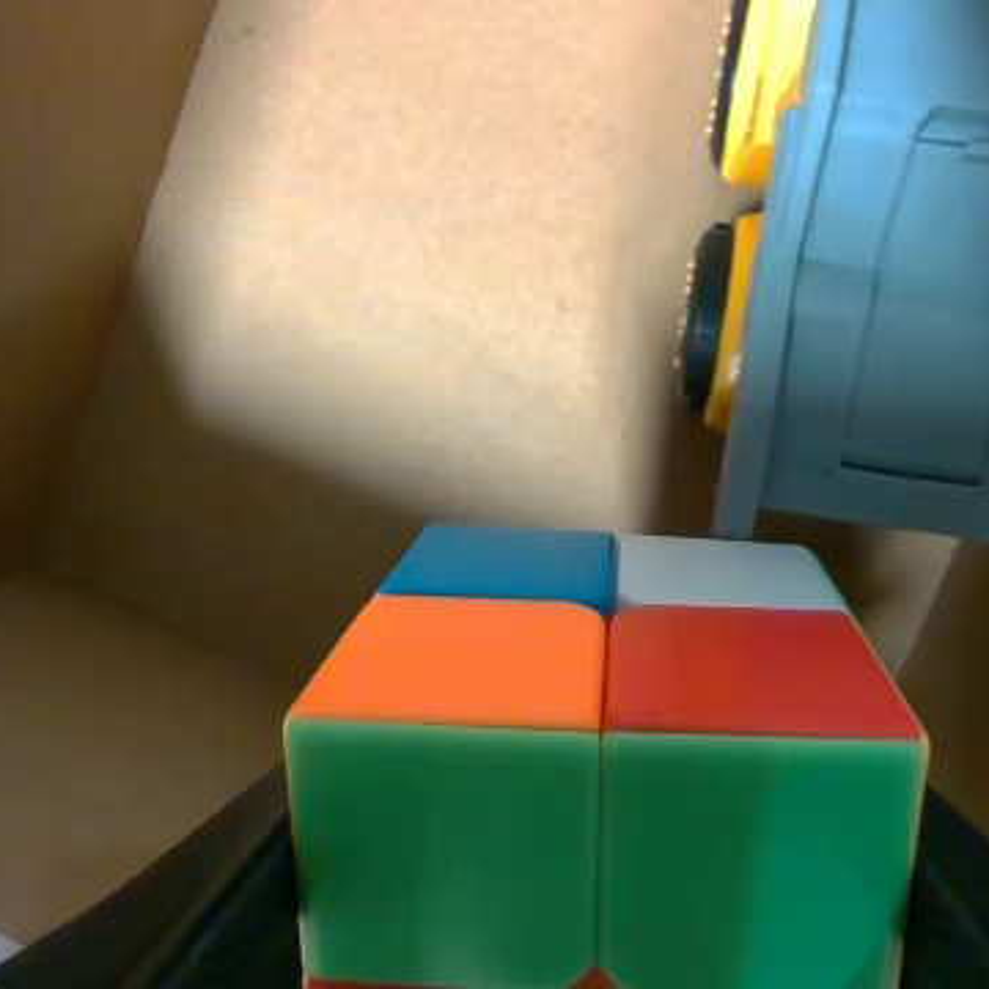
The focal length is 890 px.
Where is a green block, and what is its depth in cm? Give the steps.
Location: (443, 811)
Edge pixels: (297, 851), (594, 858)
Size in the image = √((594 − 297)² + (858 − 851)²) = 297 px
Physical size ≈ 2.5 cm
Depth = focal length × physical size / size in the image = 890 × 2.5 / 297 = 7.5 cm
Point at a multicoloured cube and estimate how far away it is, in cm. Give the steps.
Location: (608, 743)
Edge pixels: (286, 753), (923, 765)
Size in the image = √((923 − 286)² + (765 − 753)²) = 637 px
Physical size ≈ 4.9 cm
Depth = focal length × physical size / size in the image = 890 × 4.9 / 637 = 6.8 cm
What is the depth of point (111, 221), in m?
0.178
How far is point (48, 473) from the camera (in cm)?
18.6
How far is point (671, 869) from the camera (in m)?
0.069
